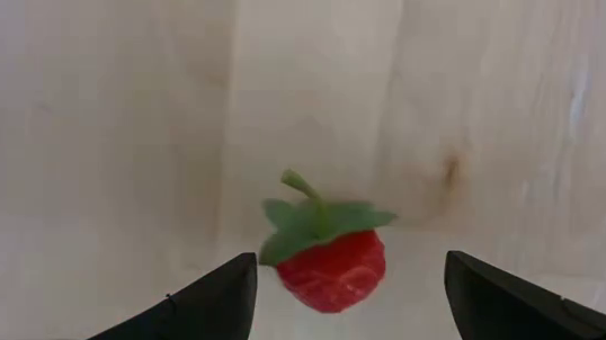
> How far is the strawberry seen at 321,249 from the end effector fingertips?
The fingertips are 0.015 metres from the strawberry seen at 321,249.
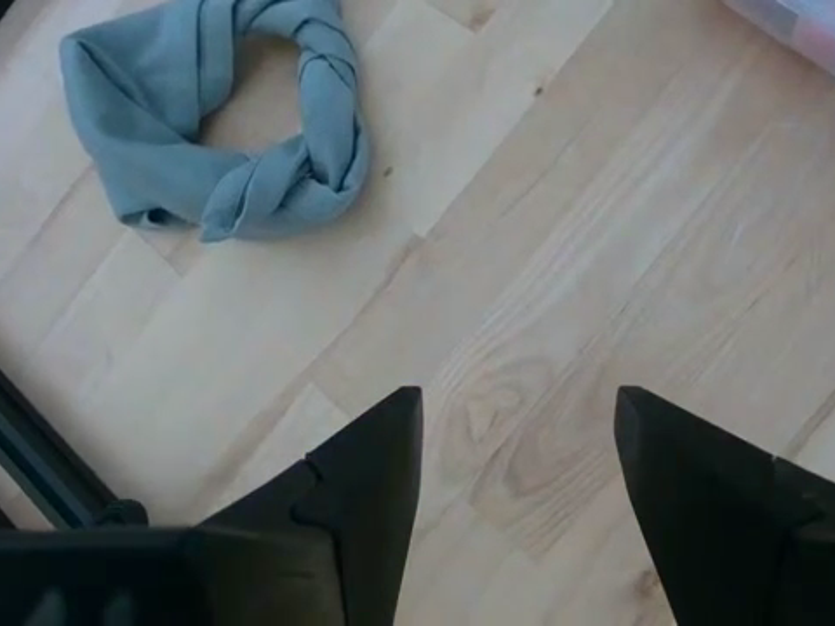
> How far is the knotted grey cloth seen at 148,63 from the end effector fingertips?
The fingertips are 0.290 metres from the knotted grey cloth seen at 148,63.
